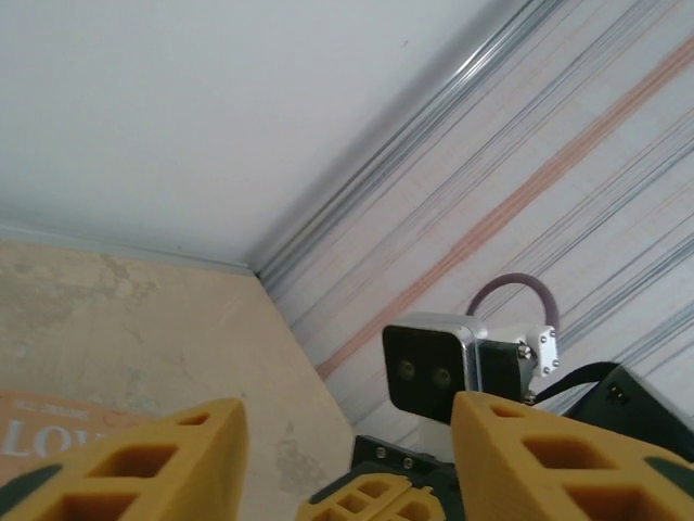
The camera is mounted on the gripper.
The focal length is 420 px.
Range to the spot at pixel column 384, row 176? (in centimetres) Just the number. 86.7
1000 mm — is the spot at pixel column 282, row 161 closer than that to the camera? Yes
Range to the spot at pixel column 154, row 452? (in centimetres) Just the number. 7.1
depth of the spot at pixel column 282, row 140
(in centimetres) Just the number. 76.0
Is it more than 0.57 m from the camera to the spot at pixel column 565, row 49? Yes
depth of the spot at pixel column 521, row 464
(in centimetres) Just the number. 6.2
